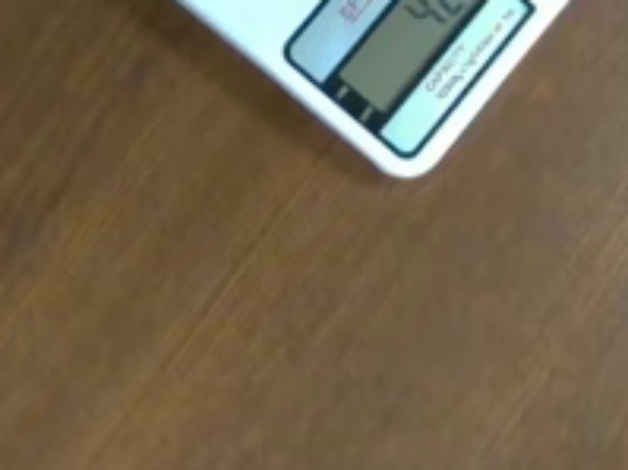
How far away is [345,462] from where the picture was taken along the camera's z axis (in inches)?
13.66

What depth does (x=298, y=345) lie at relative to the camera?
0.348 metres

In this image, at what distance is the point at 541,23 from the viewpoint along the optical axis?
336 millimetres

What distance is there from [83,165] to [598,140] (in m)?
0.176

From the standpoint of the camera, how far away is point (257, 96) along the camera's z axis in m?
0.351

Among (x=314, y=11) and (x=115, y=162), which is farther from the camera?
(x=115, y=162)

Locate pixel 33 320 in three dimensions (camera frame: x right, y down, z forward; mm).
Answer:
(-93, 27, 350)

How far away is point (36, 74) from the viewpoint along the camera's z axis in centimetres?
35.2

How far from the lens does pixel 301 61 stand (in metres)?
0.329

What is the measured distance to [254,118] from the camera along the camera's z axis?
35.1 centimetres

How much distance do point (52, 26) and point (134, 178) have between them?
60 millimetres

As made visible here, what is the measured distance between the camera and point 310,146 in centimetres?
35.0

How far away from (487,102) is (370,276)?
0.072m

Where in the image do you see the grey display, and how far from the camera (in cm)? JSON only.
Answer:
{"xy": [421, 11], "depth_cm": 33.2}

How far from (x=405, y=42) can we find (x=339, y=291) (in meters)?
0.086

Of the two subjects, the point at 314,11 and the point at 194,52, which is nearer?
the point at 314,11

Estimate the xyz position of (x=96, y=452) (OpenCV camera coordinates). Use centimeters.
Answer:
(-7.1, 7.0, 34.8)
